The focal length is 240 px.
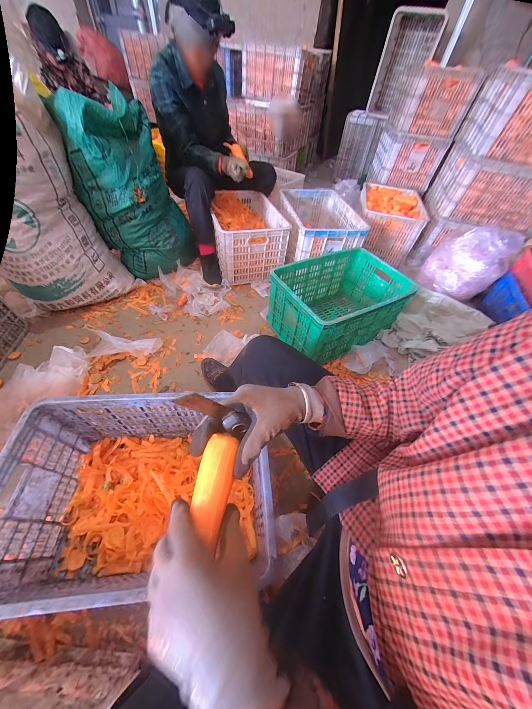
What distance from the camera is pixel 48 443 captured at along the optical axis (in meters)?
0.542

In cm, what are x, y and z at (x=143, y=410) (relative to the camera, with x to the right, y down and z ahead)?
(-30.4, 13.9, 58.0)

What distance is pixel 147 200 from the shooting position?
0.973 metres

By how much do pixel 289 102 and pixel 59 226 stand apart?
200.3cm

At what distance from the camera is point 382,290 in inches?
41.04

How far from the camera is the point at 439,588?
16.9cm

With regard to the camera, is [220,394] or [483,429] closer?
[483,429]

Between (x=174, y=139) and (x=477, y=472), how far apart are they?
1.526m

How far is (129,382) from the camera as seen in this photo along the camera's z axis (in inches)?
33.32

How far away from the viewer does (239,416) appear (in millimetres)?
279

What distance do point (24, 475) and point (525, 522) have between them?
75.9 centimetres

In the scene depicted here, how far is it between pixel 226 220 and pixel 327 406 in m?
1.247

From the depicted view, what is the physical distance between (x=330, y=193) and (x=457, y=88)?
2.515 feet

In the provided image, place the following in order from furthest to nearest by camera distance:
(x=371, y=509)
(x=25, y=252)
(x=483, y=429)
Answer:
(x=25, y=252) → (x=371, y=509) → (x=483, y=429)

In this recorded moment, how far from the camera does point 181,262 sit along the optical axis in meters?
1.217

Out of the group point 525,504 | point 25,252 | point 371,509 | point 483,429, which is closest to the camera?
point 525,504

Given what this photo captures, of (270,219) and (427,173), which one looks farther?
(427,173)

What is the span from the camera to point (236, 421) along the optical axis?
276 mm

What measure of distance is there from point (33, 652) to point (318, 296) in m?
1.317

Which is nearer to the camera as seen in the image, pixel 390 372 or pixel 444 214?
pixel 390 372

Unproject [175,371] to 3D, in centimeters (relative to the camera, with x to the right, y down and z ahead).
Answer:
(-34.6, 6.6, 89.4)

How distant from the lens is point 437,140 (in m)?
1.371

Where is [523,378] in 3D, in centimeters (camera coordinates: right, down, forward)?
(19.0, 1.8, 17.4)
